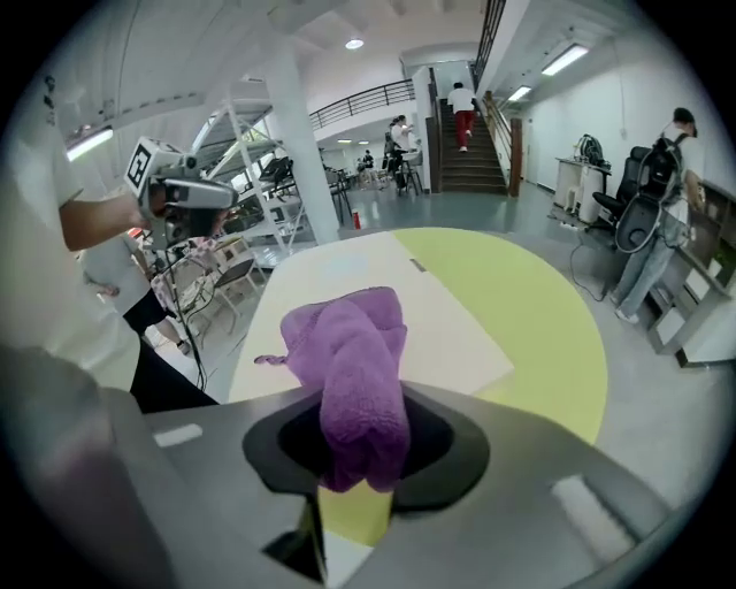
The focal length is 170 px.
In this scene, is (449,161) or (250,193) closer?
(250,193)

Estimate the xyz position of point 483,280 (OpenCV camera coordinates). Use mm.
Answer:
(201, -26, 268)

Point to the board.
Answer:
[449,335]

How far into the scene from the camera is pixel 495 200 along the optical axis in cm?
198.0

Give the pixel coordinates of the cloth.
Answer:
(351, 346)

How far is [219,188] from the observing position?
0.529 ft

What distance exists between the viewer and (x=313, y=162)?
145.1 centimetres

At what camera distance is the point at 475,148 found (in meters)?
2.575

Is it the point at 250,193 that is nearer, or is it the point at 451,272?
the point at 451,272

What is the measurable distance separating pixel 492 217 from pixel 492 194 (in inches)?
50.73

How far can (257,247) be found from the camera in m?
2.782

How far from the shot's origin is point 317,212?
1.745 meters

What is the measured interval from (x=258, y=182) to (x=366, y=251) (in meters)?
1.616

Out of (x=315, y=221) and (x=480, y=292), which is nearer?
(x=480, y=292)

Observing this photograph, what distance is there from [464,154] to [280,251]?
153.26 inches

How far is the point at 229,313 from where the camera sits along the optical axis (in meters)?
1.660

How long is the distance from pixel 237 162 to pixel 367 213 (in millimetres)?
1780

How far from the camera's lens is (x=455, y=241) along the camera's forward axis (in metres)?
0.382

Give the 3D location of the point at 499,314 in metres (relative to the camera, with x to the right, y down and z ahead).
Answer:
(0.188, 0.028, 0.211)
